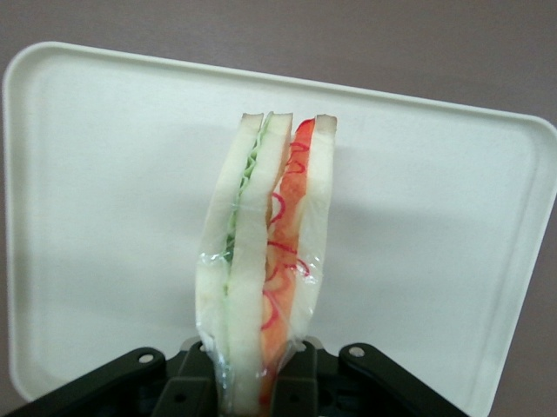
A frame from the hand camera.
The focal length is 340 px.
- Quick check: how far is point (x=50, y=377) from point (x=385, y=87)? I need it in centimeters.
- 33.1 centimeters
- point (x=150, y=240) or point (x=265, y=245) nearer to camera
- point (x=265, y=245)
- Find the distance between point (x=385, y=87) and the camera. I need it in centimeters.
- 22.9 centimeters
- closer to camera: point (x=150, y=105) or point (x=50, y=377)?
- point (x=150, y=105)
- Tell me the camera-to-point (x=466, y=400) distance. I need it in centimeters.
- 28.5 centimeters
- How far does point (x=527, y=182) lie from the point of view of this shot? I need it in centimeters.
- 24.7 centimeters
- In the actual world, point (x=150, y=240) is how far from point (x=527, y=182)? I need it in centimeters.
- 28.0 centimeters
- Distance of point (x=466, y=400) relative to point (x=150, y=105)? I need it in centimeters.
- 34.2 centimeters
